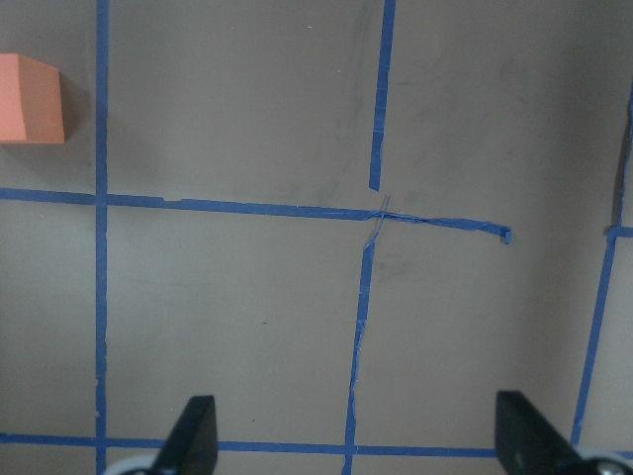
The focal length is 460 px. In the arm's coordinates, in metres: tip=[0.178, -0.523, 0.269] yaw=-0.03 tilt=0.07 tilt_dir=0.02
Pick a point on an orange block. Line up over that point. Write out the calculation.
Orange block: pixel (30, 83)
Spot straight below the gripper: (313, 271)
Gap right in the image ~ -0.217 m
Gap up in the image ~ 0.164 m
Image right, in the arm's axes = (cos(yaw), sin(yaw)) = (cos(-0.03), sin(-0.03)) = (1.000, -0.030)
Image up, in the arm's axes = (-sin(yaw), cos(yaw)) = (0.030, 1.000)
Move = gap right * image right + gap up * image up = -0.217 * (1.000, -0.030) + 0.164 * (0.030, 1.000) = (-0.212, 0.171) m
New position = tip + move = (0.178, -0.523) + (-0.212, 0.171) = (-0.034, -0.352) m
Length of the move = sqrt((-0.212)**2 + 0.171**2) = 0.272 m
Already lined up (within 0.02 m)? 0.272 >= 0.02, so no
